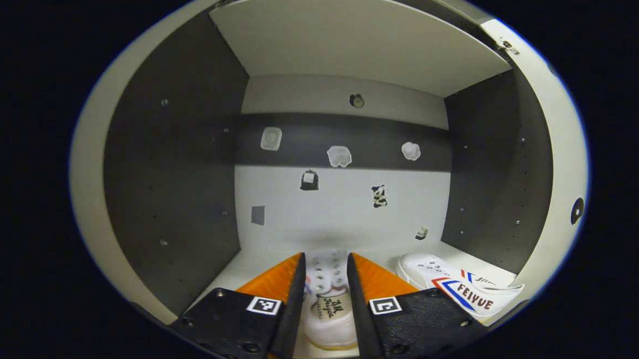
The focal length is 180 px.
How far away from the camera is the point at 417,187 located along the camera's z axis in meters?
0.329

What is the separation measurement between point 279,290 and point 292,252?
268 millimetres

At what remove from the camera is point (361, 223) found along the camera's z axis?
330 mm

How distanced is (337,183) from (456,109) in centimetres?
34.6

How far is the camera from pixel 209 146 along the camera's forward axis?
211mm

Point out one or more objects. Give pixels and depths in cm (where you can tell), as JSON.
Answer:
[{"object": "white shoe", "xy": [328, 306]}, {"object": "bottom shelf", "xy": [262, 260], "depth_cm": 30.1}]

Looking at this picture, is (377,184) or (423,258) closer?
(423,258)

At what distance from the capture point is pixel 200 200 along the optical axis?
7.67 inches

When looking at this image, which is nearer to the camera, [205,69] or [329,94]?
[205,69]

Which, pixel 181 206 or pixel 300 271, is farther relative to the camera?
pixel 181 206

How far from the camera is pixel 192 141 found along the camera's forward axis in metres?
0.168

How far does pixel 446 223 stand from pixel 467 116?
11.54 inches

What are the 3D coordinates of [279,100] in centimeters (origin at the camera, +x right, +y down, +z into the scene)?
(-7.7, -16.7, 29.3)

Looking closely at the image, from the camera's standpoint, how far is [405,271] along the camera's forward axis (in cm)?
20.9

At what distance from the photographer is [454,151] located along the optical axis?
31.6 centimetres

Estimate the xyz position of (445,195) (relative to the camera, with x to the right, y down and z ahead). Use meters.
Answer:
(0.301, 0.045, 0.337)

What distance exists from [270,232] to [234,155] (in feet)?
0.600

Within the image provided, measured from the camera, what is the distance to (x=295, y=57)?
236mm
